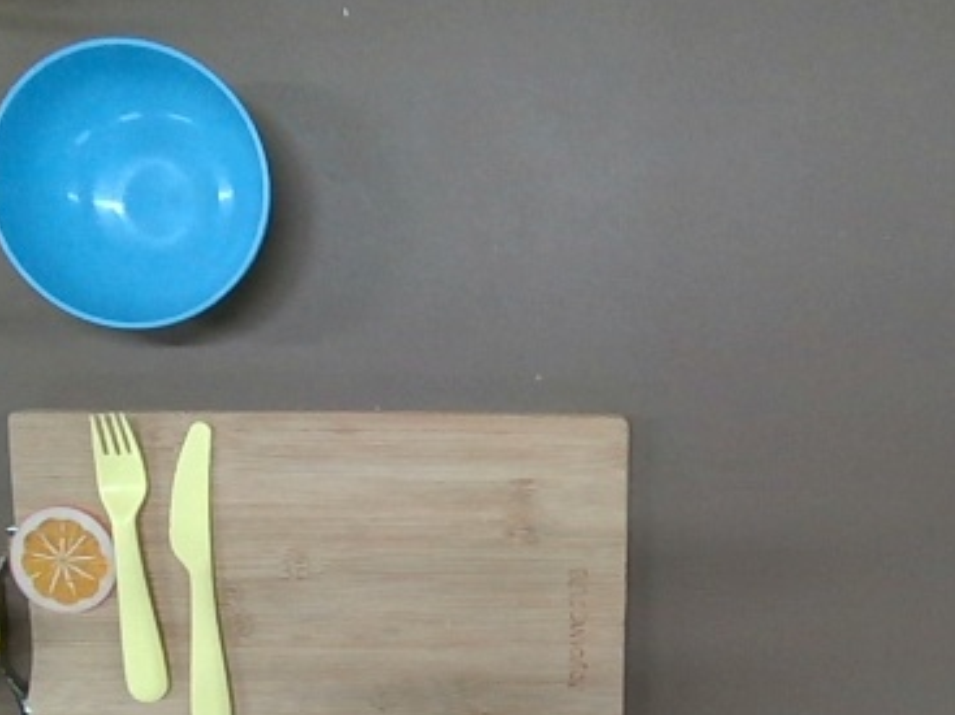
If the camera were level and pointing due south, would the orange seen at x=61, y=549 be toward the west or east?
1. east
2. west
1.
Suppose a toy car drives from the orange seen at x=61, y=549 straight to the photo's left side. Does it have to cross the middle of the photo?
1. yes
2. no
2.
